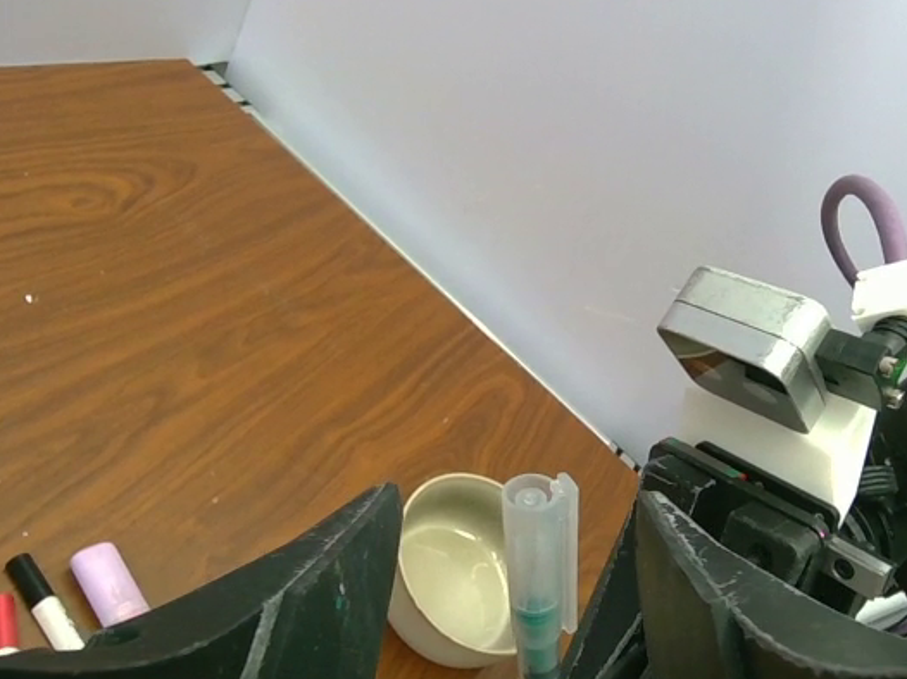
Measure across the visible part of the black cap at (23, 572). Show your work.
Real size: about 3.0 cm
Opposite edges: (14, 556), (41, 601)
Size in the image = sqrt((41 - 14)^2 + (601 - 556)^2) = 52 px
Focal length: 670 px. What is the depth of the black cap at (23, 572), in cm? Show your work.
Depth = focal length * real size / size in the image = 670 * 3.0 / 52 = 38.7 cm
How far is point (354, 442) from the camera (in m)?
0.57
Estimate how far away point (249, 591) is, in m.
0.09
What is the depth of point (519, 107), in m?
0.71
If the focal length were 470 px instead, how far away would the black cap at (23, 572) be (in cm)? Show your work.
Depth = focal length * real size / size in the image = 470 * 3.0 / 52 = 27.1 cm
